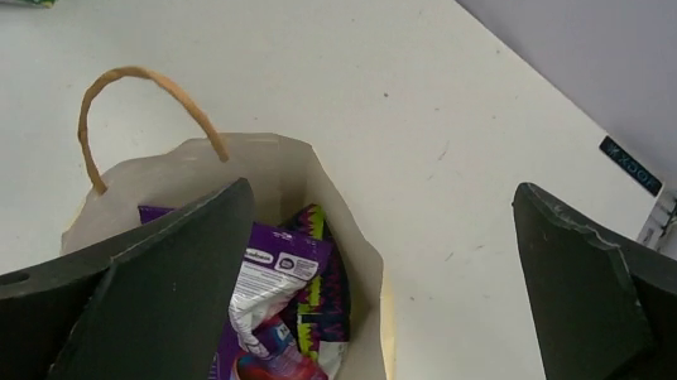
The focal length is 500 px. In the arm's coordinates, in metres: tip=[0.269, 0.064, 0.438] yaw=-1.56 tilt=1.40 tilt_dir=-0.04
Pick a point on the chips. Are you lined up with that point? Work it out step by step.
Chips: at (272, 301)
Going straight down, the gripper lands at: (299, 329)
Offset right in the image ≈ -0.025 m
Offset up in the image ≈ 0.009 m
Image right, in the arm's axes = (cos(yaw), sin(yaw)) = (cos(-1.56), sin(-1.56)) = (0.011, -1.000)
Image up, in the arm's axes = (-sin(yaw), cos(yaw)) = (1.000, 0.011)
Move = offset right × image right + offset up × image up = -0.025 × (0.011, -1.000) + 0.009 × (1.000, 0.011) = (0.009, 0.025) m
Target = tip + move = (0.269, 0.064) + (0.009, 0.025) = (0.278, 0.089) m
Length of the move = √(0.009² + 0.025²) = 0.027 m
Lined up (within 0.02 m)? 0.027 ≥ 0.02, so no
